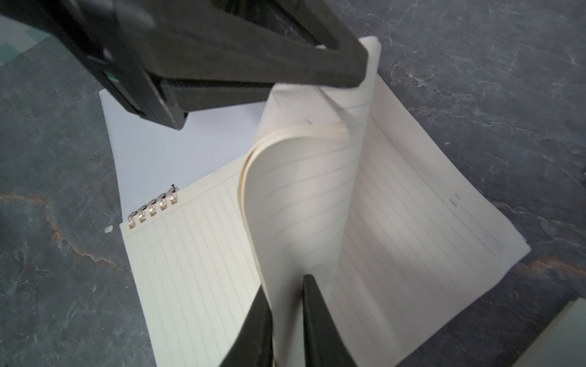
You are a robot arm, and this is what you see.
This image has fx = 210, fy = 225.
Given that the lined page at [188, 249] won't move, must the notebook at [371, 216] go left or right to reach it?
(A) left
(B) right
(A) left

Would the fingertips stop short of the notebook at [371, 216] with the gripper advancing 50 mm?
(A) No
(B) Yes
(B) Yes

